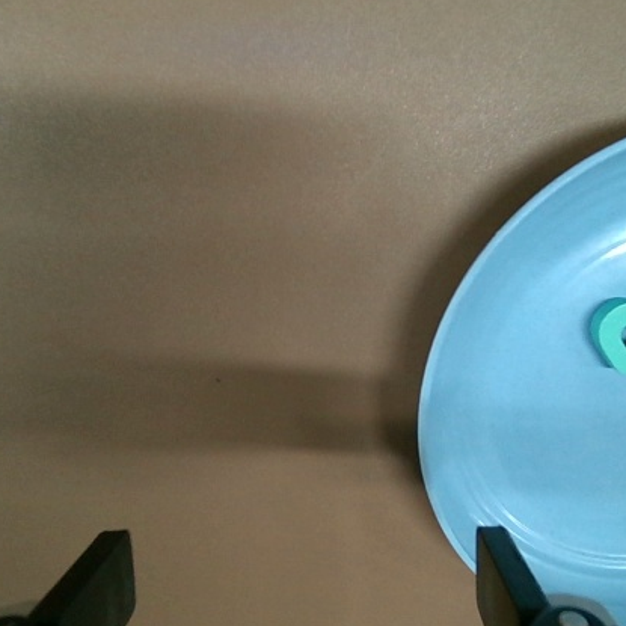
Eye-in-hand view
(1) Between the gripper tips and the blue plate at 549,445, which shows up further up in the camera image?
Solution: the blue plate at 549,445
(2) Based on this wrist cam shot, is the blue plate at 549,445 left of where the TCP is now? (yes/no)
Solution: no
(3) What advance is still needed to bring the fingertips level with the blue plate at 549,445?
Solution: about 60 mm
